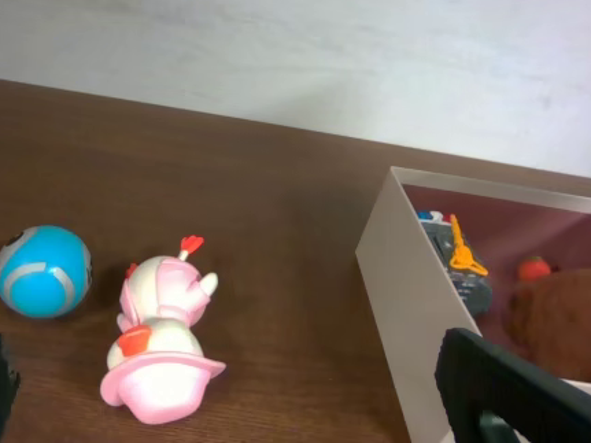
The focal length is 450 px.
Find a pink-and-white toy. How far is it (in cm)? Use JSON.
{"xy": [161, 373], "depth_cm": 22.8}
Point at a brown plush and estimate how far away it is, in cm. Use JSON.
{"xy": [587, 317], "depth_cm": 29.4}
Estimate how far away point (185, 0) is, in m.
0.550
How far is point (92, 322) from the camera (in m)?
0.301
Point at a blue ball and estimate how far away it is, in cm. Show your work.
Location: (44, 258)
Edges: (41, 226), (41, 317)
Apparent span = 317 - 226 = 91 px
Actual span ≈ 5.5 cm
Depth = focal length * actual span / apparent span = 450 * 5.5 / 91 = 27.2 cm
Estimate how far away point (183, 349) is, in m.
0.237
